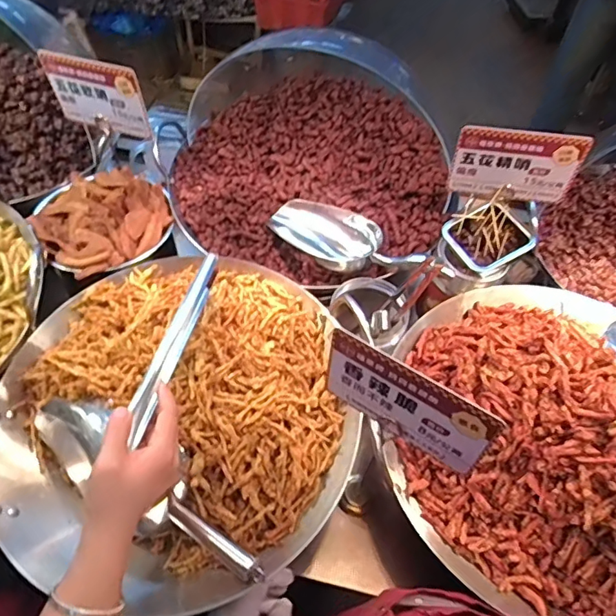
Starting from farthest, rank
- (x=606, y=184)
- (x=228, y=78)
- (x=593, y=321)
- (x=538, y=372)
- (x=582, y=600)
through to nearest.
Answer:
1. (x=228, y=78)
2. (x=606, y=184)
3. (x=593, y=321)
4. (x=538, y=372)
5. (x=582, y=600)

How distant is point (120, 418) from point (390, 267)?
1.240ft

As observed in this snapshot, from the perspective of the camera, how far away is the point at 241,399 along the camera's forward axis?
505 millimetres

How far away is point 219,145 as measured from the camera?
72.8 cm

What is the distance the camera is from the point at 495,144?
1.910 feet

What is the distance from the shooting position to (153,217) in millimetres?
674

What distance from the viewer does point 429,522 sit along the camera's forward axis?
1.592 feet

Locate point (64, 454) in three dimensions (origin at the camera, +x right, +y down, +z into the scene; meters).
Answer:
(-0.251, 0.150, 0.507)

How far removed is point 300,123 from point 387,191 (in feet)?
0.53

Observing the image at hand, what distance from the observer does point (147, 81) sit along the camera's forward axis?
2.05m

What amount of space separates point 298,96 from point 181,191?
0.22 meters

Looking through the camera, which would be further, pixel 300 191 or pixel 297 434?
pixel 300 191

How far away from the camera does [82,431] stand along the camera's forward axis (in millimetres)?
509

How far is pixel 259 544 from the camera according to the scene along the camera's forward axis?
46.6cm

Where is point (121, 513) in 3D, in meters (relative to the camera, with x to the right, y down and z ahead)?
(-0.146, 0.161, 0.386)

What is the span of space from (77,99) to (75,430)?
1.392 feet

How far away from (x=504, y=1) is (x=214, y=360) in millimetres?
1730

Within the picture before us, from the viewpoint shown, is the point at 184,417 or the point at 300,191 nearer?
the point at 184,417

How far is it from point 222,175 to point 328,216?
17.1 centimetres

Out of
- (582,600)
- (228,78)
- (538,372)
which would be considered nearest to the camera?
(582,600)

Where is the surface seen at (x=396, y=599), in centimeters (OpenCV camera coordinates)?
(7.5, 24.6, 41.6)

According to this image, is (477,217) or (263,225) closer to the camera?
(477,217)

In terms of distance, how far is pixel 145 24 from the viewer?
6.158ft
